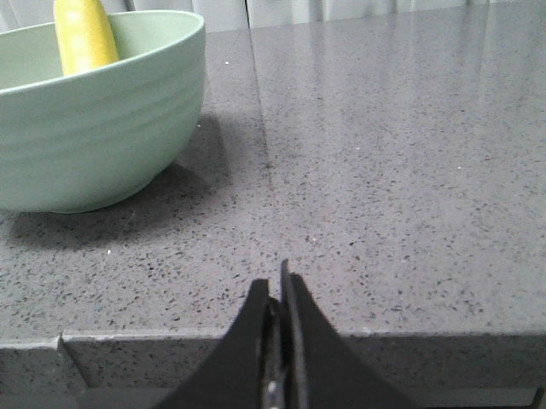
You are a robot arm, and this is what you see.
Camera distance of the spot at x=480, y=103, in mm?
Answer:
The camera is 355mm from the spot at x=480, y=103.
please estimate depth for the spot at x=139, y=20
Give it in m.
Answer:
About 0.340m from the camera.
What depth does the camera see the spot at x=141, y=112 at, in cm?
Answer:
Depth: 22.1cm.
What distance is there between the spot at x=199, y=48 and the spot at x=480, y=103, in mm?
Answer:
I get 242mm.
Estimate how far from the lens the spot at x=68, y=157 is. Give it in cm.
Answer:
It's roughly 21.3cm from the lens.
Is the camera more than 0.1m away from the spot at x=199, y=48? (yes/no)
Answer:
Yes.
